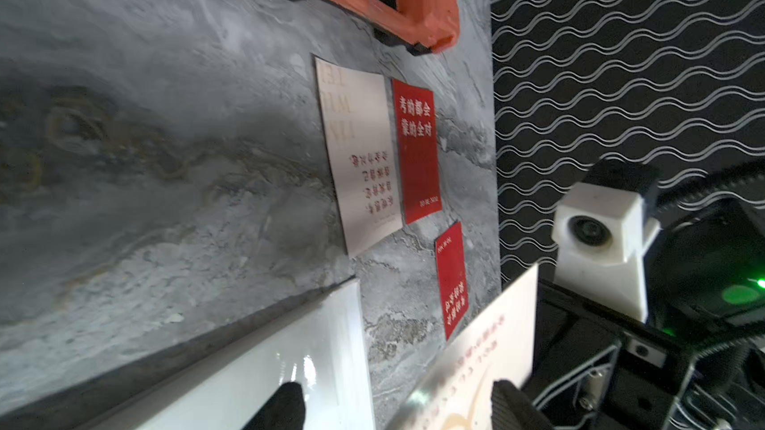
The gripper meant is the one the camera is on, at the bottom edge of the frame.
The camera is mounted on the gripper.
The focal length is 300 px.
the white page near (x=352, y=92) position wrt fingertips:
Left: 41 millimeters / up: 72 millimeters / forward: 212 millimeters.
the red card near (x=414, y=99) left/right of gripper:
Right.
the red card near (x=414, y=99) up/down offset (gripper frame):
Up: 59 millimeters.
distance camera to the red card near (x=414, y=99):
345 millimeters.
